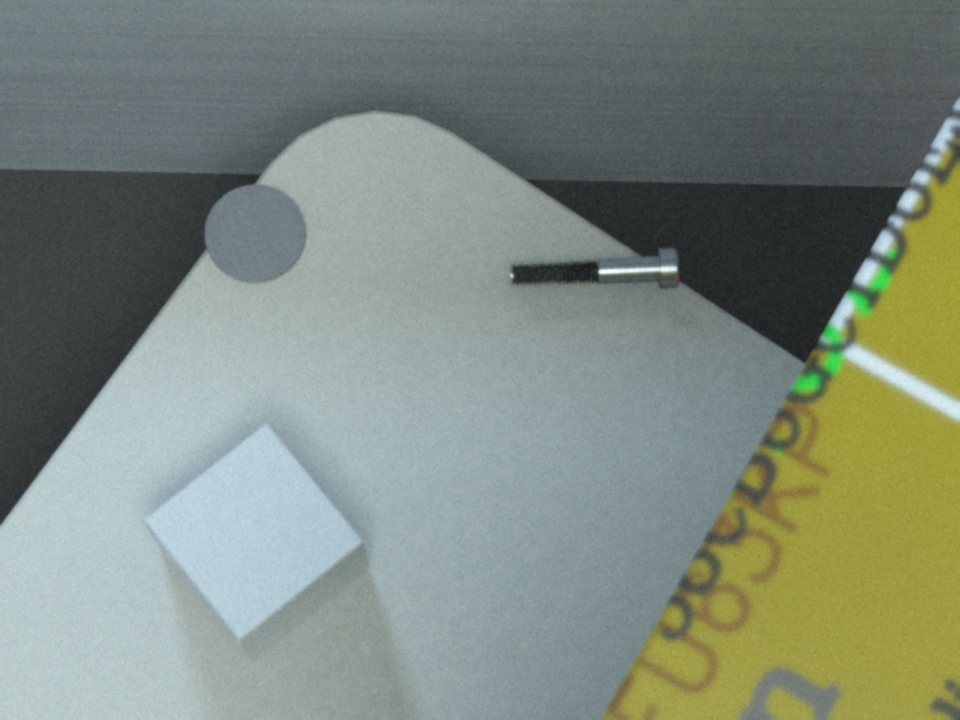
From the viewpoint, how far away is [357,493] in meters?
0.610

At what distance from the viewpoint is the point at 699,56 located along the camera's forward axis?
653 mm

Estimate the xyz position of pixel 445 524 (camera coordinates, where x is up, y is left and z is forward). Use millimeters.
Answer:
(-37, 8, 609)

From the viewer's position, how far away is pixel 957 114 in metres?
0.316

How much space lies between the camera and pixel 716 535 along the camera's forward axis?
11.94 inches

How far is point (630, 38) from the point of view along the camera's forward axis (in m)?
0.642

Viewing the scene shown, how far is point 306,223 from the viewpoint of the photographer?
62.6 cm

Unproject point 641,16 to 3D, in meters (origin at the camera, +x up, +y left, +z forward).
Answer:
(0.080, -0.038, 0.629)

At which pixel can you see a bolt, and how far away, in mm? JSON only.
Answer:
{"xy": [603, 271], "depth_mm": 616}

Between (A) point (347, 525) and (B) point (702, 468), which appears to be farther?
(B) point (702, 468)

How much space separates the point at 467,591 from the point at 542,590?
17mm

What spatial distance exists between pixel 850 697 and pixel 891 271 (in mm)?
49

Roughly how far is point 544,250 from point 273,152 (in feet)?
0.428

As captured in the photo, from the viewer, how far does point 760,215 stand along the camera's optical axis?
746 millimetres

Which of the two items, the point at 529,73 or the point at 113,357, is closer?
the point at 529,73

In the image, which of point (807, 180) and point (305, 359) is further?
point (807, 180)

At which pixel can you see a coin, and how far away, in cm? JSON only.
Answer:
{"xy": [255, 234], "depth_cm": 62.3}

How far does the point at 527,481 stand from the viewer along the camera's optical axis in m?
0.611
